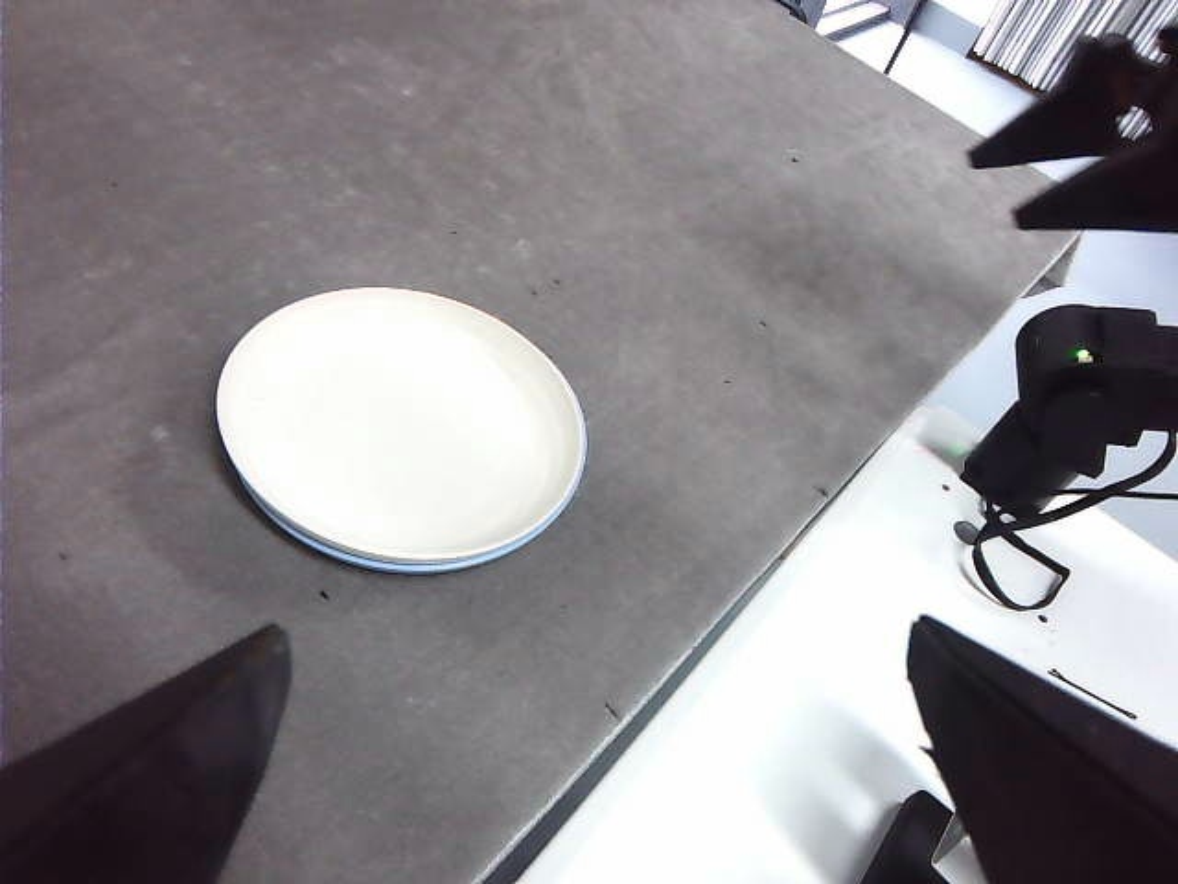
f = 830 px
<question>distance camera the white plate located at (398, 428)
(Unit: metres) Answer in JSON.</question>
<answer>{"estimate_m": 0.500}</answer>
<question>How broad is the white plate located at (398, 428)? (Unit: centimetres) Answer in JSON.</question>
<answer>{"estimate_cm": 20.7}</answer>
